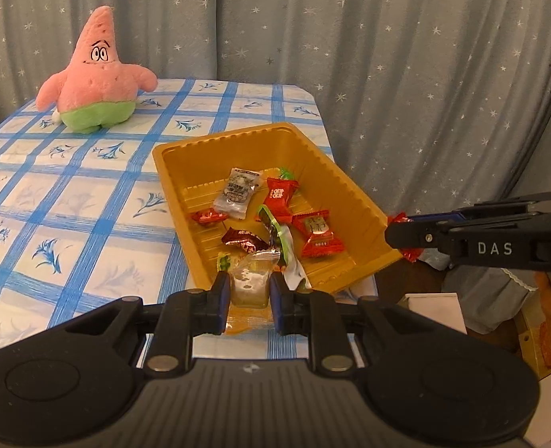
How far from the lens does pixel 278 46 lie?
28.52 inches

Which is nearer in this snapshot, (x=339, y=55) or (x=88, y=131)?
(x=88, y=131)

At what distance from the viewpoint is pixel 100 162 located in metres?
0.43

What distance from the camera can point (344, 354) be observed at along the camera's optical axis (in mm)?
66

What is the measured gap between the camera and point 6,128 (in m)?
0.48

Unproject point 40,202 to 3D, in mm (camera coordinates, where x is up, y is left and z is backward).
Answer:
(28, 358, -352)

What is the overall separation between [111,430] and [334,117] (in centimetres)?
97.5

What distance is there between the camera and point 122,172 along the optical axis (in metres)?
0.42

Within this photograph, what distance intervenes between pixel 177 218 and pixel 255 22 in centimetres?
68.0

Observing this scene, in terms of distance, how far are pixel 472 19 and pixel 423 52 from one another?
22.5cm

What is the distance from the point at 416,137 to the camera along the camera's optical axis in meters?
0.89

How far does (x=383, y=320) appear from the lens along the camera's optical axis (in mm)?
83

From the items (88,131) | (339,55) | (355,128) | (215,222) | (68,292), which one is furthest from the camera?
(355,128)

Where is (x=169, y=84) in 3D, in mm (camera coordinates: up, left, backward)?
(364, 274, -684)

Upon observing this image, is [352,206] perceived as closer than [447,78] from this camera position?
Yes

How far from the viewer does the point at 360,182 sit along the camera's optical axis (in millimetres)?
1098

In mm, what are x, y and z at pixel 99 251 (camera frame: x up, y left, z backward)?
(-37, 212, -317)

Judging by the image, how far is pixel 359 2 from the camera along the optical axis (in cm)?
63.5

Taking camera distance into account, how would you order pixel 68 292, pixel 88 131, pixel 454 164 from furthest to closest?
1. pixel 454 164
2. pixel 88 131
3. pixel 68 292

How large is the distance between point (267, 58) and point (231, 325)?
765mm

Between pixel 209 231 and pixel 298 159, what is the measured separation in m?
0.17

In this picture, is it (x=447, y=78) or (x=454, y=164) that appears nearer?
(x=447, y=78)

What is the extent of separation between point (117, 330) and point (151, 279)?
0.26 meters
